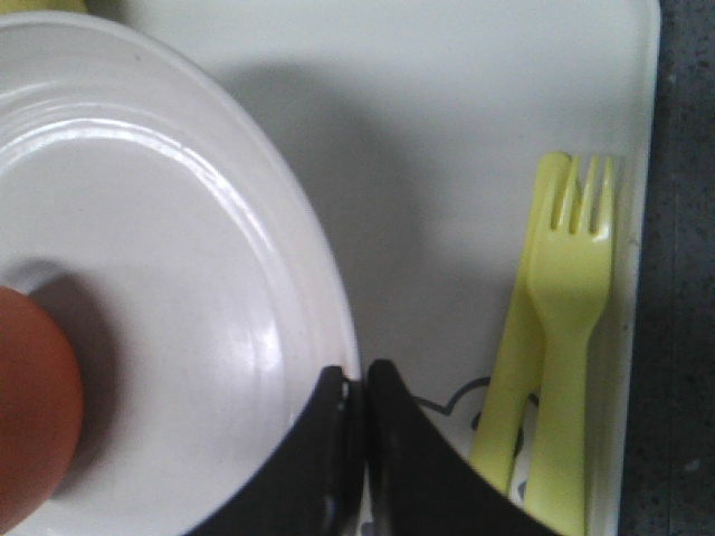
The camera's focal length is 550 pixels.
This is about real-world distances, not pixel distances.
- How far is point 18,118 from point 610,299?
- 17.8 centimeters
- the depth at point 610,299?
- 17.4 centimeters
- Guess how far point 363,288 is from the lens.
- 20.8 centimeters
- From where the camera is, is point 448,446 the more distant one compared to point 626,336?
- No
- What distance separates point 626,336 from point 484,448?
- 5.7 centimeters
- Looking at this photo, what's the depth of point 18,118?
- 14.5 centimeters
